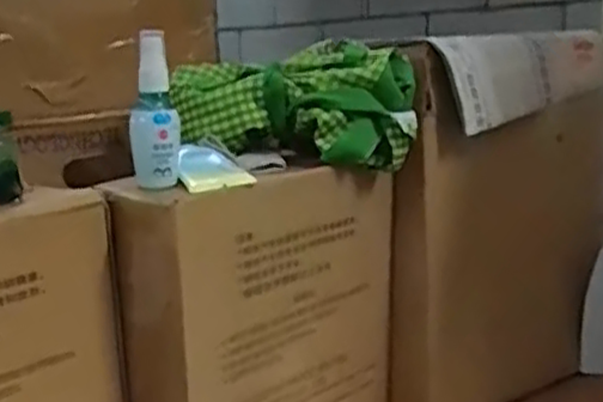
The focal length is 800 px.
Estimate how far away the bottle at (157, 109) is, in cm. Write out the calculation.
Edge pixels: (154, 29), (154, 189)
Physical size ~ 12.5 cm
Size in pixels = 189 - 29 = 160 px
Distance = focal length * physical size / size in pixels = 800 * 12.5 / 160 = 62.5 cm
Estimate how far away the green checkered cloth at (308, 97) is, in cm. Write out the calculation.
Edge pixels: (168, 94), (416, 119)
Physical size ~ 22.7 cm
Size in pixels = sqrt((416 - 168)**2 + (119 - 94)**2) = 249 px
Distance = focal length * physical size / size in pixels = 800 * 22.7 / 249 = 72.9 cm
